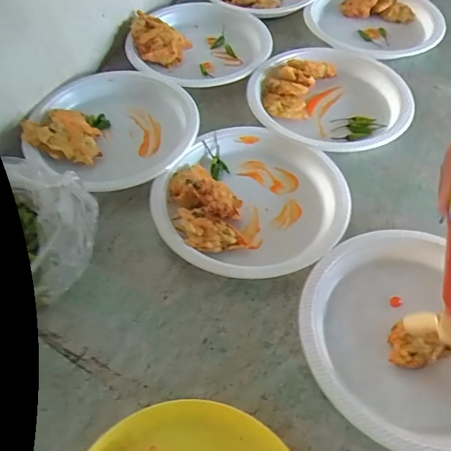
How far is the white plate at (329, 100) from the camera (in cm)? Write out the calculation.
Edges: (249, 77), (410, 124)
True size ≈ 22.5 cm
Size in pixels = sqrt((410 - 249)^2 + (124 - 77)^2) = 168 px
Focal length ≈ 450 px
Depth = focal length * true size / size in pixels = 450 * 22.5 / 168 = 60.3 cm
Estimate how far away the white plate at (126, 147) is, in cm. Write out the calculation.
Edges: (21, 139), (195, 139)
True size ≈ 22.0 cm
Size in pixels = 195 - 21 = 174 px
Depth = focal length * true size / size in pixels = 450 * 22.0 / 174 = 56.9 cm
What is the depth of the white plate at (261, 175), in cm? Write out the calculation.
Edges: (149, 202), (352, 202)
True size ≈ 22.2 cm
Size in pixels = 352 - 149 = 203 px
Depth = focal length * true size / size in pixels = 450 * 22.2 / 203 = 49.2 cm
